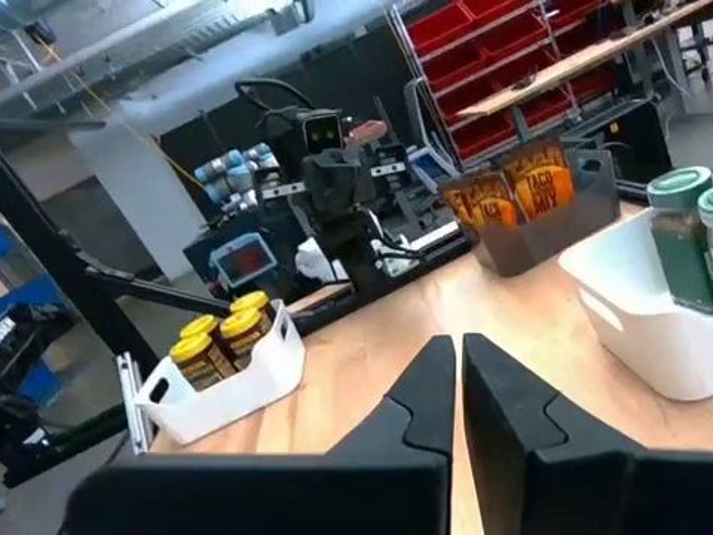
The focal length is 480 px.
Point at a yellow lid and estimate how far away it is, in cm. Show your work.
Pixel: (190, 347)
Endpoints: (171, 356), (208, 338)
Apparent size = √((208 − 171)² + (356 − 338)²) = 41 px
Physical size ≈ 4.6 cm
Distance from the camera = focal length × physical size / apparent size = 480 × 4.6 / 41 = 53.9 cm
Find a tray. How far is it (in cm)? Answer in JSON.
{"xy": [692, 351], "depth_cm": 29.8}
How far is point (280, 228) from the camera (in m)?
2.987
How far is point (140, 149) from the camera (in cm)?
460.3
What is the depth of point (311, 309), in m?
0.789
